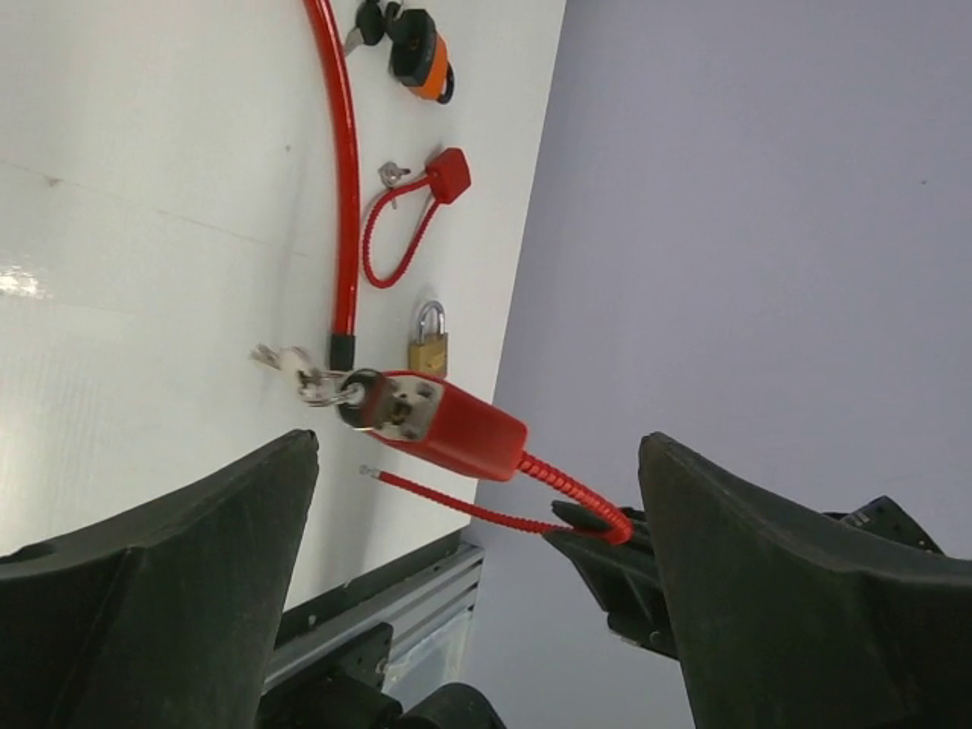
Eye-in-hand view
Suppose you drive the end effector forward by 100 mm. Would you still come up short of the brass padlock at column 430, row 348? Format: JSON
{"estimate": true}
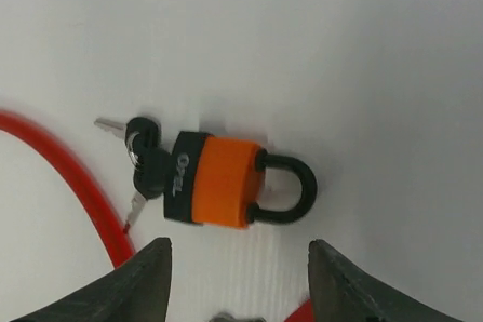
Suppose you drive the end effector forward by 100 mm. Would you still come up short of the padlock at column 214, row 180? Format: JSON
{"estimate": false}
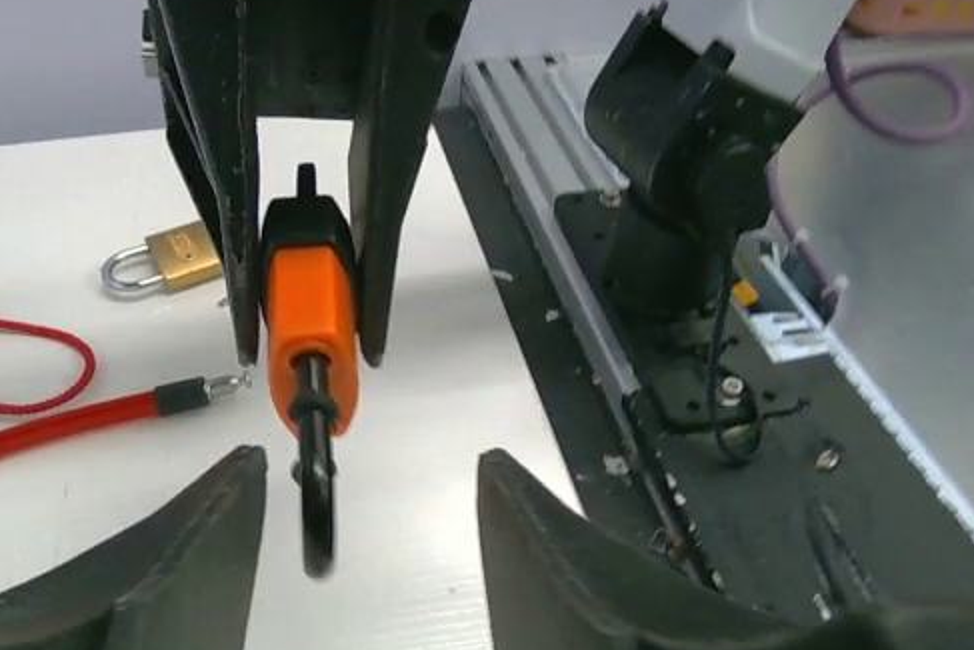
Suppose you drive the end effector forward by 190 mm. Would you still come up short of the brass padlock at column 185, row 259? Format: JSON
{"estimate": true}
